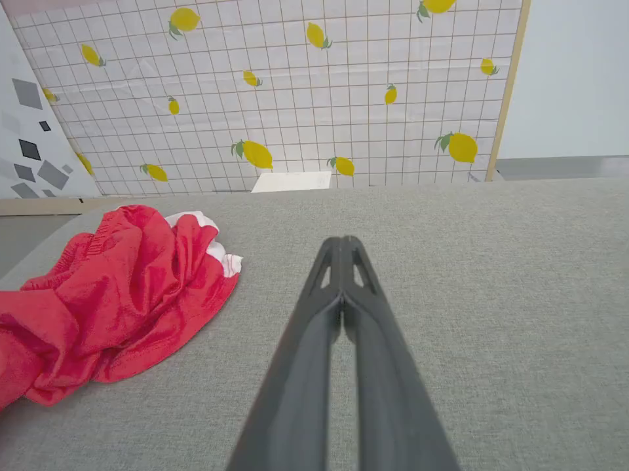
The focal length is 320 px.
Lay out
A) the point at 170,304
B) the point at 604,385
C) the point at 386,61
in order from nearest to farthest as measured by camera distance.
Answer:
the point at 604,385
the point at 170,304
the point at 386,61

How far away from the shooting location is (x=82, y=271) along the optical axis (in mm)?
232

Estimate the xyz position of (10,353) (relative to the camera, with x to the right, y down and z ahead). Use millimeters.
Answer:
(-188, 74, 203)

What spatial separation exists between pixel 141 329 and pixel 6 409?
107 millimetres

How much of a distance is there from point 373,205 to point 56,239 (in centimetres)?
40.9

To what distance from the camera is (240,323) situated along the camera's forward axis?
26.9 cm

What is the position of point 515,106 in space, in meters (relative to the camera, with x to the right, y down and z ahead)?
(0.581, -0.375, 0.891)

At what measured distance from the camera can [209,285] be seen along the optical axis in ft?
0.91

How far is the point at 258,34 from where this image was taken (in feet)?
2.33

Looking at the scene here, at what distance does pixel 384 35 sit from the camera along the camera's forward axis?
68.0 centimetres

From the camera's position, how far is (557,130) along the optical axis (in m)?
0.92

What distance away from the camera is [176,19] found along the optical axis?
2.322 ft

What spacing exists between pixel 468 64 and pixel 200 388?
795 millimetres

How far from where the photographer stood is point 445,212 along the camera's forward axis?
359mm

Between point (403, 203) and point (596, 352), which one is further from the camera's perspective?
point (403, 203)

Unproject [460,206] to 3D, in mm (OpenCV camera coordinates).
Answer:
(168, -34, 367)

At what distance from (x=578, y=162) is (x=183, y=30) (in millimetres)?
1181

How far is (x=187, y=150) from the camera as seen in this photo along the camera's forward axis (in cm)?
90.7

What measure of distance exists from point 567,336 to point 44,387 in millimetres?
357

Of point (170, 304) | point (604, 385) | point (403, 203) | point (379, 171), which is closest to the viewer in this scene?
point (604, 385)

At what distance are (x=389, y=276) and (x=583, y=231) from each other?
210mm

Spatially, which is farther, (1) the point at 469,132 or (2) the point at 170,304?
(1) the point at 469,132

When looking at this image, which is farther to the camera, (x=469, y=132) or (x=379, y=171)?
(x=379, y=171)
